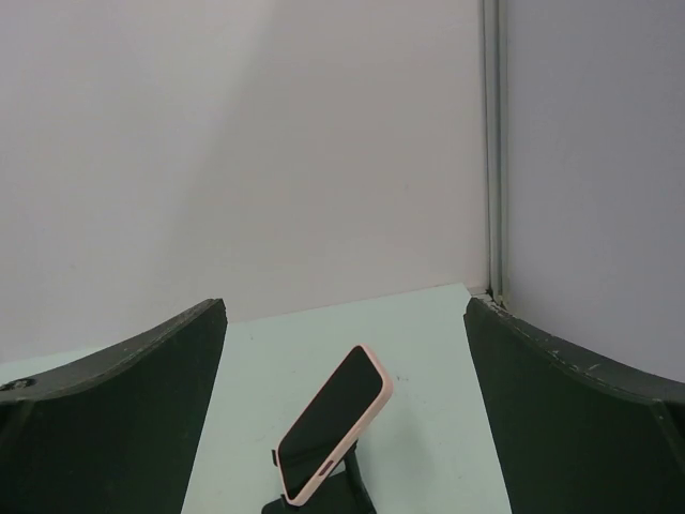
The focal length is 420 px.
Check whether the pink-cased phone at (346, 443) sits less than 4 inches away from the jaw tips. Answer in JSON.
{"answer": false}
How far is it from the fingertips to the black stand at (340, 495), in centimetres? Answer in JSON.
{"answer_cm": 38.0}
